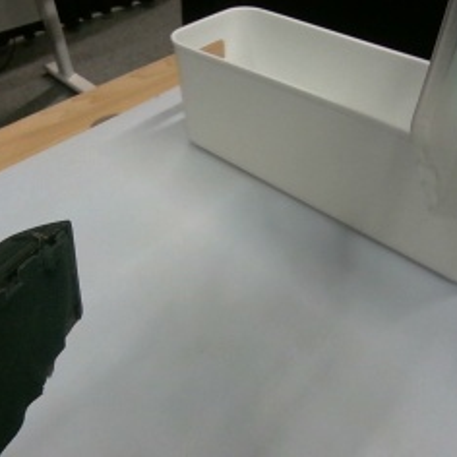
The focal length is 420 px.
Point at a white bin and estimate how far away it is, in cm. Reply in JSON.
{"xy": [335, 138], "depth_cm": 26.5}
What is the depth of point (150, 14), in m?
2.268
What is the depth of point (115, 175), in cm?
34.8
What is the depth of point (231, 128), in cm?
32.6
